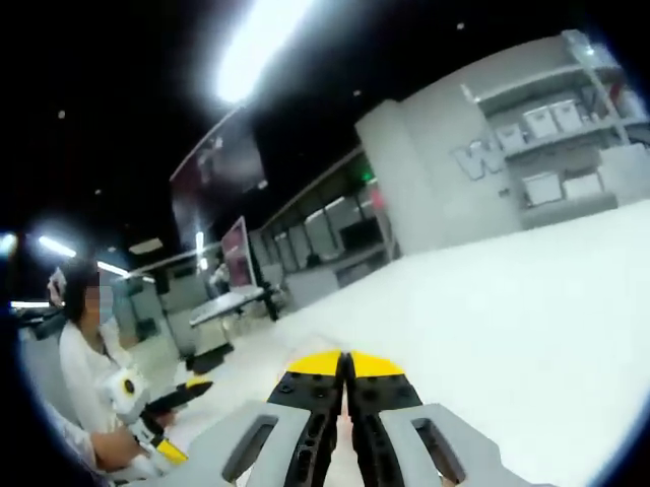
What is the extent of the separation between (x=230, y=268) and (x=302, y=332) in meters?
0.48

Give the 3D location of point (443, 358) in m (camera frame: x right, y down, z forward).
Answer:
(0.149, 0.151, 0.253)

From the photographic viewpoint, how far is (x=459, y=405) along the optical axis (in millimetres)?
159

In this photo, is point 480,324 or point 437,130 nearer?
point 480,324

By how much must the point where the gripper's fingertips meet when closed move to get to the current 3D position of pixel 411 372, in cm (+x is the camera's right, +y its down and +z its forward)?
(9.1, 11.1, 12.5)

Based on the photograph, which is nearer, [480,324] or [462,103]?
[480,324]

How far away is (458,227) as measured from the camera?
217.8cm

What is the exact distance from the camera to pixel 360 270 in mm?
2490

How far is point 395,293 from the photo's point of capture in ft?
2.06

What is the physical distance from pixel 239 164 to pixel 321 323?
556 mm

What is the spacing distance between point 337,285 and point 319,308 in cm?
154.7

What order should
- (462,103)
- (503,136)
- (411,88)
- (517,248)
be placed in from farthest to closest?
1. (411,88)
2. (462,103)
3. (503,136)
4. (517,248)

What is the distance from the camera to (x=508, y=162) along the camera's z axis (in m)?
1.61

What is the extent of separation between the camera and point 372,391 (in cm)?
7.1

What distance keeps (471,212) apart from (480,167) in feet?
1.73

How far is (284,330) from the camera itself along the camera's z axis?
0.62m

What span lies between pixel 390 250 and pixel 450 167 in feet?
4.28

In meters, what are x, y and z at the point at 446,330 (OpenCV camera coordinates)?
(0.187, 0.134, 0.322)

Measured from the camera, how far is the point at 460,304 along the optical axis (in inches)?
15.15

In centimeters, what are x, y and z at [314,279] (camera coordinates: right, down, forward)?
(-27.4, 31.1, 246.7)

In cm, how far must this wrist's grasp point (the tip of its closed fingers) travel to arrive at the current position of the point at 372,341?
29.4

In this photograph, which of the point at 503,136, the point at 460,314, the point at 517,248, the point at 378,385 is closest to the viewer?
the point at 378,385

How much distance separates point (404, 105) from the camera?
224.0cm

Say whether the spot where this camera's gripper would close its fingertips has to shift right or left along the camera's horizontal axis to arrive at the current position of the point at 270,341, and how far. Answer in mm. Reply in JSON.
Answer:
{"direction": "left", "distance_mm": 202}

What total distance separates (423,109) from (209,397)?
120.92 inches

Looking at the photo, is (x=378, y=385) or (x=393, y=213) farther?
(x=393, y=213)

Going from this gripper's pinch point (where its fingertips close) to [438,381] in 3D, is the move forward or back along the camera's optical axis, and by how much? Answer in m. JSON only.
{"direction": "forward", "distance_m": 0.084}
